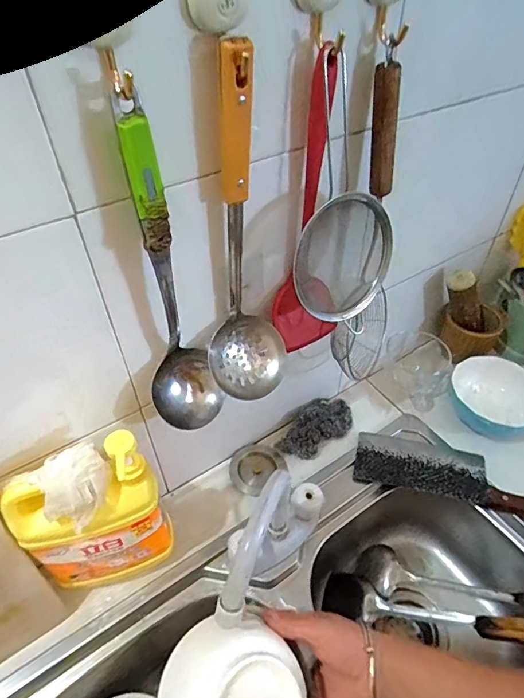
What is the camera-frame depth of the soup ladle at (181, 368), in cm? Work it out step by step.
Opposite edges: (114, 92), (204, 427)
Real size across the line of sight ~ 31.9 cm
Size in pixels = sqrt((204 - 114)**2 + (427 - 92)**2) = 347 px
Focal length ~ 450 px
Distance = focal length * real size / size in pixels = 450 * 31.9 / 347 = 41.4 cm
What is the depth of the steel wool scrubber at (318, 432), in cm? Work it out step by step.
Opposite edges: (279, 452), (347, 404)
Real size across the line of sight ~ 13.5 cm
Size in pixels = sqrt((347 - 279)**2 + (452 - 404)**2) = 83 px
Distance = focal length * real size / size in pixels = 450 * 13.5 / 83 = 73.2 cm
